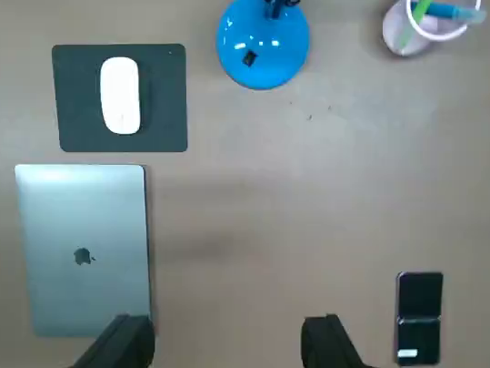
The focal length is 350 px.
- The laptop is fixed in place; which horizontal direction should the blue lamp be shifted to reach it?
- Left
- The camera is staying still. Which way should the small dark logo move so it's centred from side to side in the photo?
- Right
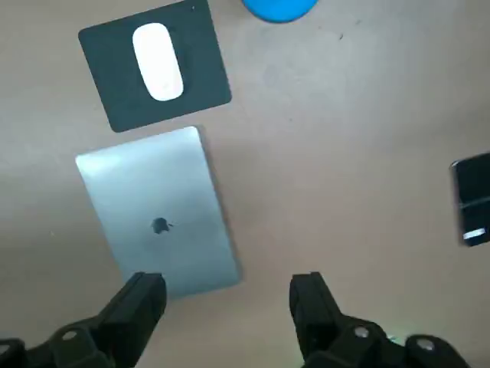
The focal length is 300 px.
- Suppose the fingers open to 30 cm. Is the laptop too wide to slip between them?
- No
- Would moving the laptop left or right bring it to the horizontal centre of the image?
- Right
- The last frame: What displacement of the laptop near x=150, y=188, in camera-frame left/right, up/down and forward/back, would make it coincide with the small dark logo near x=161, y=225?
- 1.4 cm to the right; 6.8 cm down; 1.7 cm forward
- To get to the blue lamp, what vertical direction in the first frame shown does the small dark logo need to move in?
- Up
